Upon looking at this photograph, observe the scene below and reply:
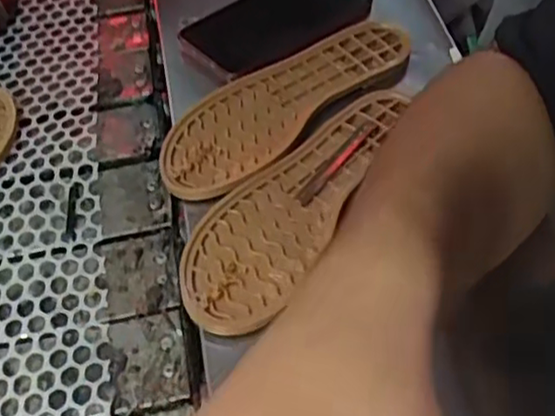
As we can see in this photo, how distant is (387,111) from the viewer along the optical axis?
0.52m

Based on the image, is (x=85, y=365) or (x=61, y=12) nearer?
(x=85, y=365)

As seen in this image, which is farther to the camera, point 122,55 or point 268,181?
point 122,55

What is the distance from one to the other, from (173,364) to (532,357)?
24.3 cm

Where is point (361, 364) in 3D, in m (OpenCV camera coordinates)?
(0.023, 0.044, 0.191)

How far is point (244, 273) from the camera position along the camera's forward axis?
43.8 centimetres

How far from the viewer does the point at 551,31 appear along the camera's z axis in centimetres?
35.1

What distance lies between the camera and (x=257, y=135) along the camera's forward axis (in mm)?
517

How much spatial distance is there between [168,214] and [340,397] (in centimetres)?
34.5

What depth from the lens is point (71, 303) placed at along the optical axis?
0.46 meters

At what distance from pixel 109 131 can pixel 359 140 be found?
7.95 inches

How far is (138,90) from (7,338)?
235 millimetres

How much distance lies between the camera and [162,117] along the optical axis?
57.7 centimetres

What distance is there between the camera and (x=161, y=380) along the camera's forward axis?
0.43 metres

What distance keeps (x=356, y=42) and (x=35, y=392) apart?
36.4 centimetres

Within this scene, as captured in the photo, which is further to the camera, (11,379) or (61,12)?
(61,12)

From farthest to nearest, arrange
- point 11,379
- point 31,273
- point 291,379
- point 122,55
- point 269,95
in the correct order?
point 122,55, point 269,95, point 31,273, point 11,379, point 291,379

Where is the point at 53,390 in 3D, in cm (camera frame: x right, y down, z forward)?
(-13.6, 11.1, 42.3)

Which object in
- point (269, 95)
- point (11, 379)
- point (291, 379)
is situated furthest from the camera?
point (269, 95)

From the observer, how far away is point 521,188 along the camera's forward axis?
325mm

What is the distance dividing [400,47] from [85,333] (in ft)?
1.09

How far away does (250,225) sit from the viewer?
1.519 ft

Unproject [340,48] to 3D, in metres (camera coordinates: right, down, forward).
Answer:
(0.053, -0.133, 0.574)
